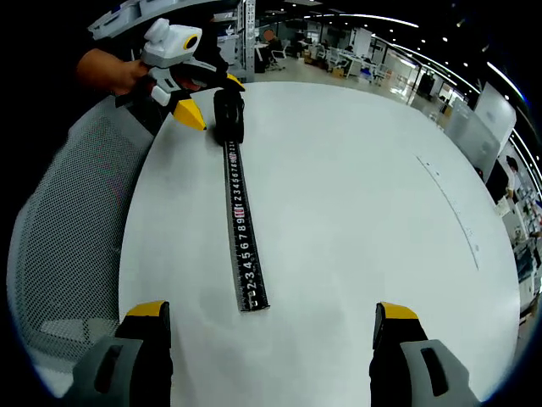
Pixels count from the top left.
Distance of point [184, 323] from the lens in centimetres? around 13.3 centimetres
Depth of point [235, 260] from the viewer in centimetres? around 16.2 centimetres
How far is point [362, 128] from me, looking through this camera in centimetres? around 32.6 centimetres
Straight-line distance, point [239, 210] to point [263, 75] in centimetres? around 349.2 centimetres
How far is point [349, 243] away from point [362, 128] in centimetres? around 28.8 centimetres
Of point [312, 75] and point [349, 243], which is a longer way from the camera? point [312, 75]
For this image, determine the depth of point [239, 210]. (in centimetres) around 19.2 centimetres
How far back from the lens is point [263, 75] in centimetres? around 255.9 centimetres
